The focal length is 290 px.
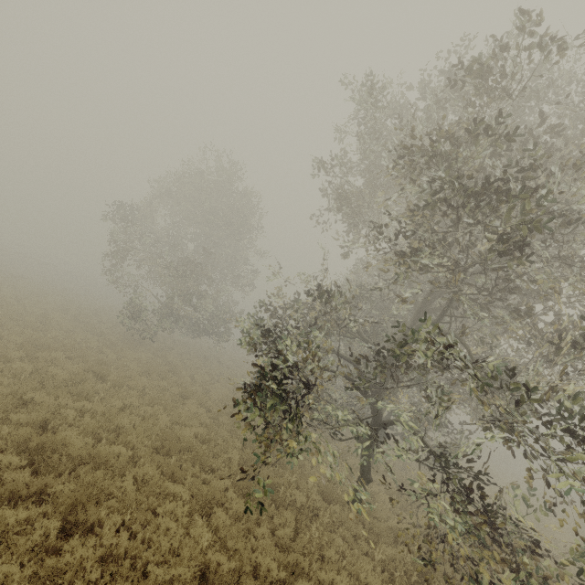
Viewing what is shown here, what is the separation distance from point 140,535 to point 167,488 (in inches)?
57.5

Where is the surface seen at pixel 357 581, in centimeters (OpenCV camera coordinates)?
(138, 610, 616)

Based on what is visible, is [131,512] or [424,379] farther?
[424,379]

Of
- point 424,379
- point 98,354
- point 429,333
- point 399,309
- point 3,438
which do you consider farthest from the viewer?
point 98,354

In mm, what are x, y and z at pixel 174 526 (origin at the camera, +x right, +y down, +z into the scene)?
(-2363, 4663, 5840)

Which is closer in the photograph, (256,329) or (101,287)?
(256,329)

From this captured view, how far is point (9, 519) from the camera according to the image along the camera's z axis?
462 centimetres

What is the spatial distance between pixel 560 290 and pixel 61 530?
11.5m

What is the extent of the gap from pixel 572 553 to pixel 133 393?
44.6 feet

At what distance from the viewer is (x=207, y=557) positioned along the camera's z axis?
18.1 feet

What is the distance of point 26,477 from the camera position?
5.74m

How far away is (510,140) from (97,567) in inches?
391

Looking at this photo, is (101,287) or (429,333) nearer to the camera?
(429,333)

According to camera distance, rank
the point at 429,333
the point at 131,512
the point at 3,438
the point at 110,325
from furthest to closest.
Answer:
the point at 110,325, the point at 3,438, the point at 131,512, the point at 429,333

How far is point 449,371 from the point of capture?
523cm

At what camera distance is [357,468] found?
46.2 feet

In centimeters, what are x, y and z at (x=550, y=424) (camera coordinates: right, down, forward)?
(449, 229, 508)

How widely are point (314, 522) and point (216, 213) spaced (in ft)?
71.5

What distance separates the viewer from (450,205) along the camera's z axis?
539 cm

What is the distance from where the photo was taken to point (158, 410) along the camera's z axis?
36.0 ft

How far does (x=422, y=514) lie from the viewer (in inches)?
434

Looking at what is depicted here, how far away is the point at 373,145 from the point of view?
10820 mm
